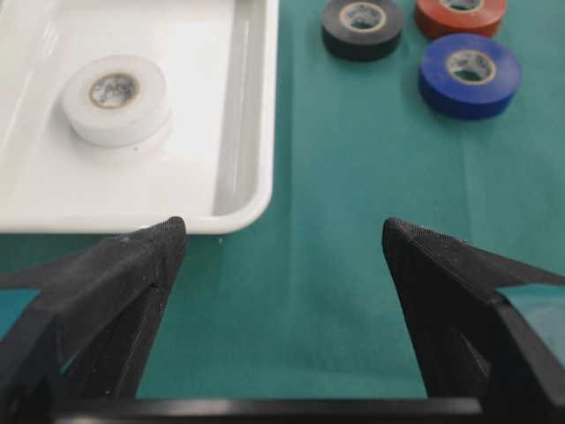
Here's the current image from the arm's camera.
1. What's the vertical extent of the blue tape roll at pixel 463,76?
Its top is 1.9 cm up.
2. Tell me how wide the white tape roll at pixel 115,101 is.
That'd be about 7.5 cm.
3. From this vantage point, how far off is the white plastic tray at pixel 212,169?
Estimated at 40.1 cm.
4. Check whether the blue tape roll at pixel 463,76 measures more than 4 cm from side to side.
yes
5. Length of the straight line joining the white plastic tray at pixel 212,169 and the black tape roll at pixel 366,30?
Close to 17.4 cm.
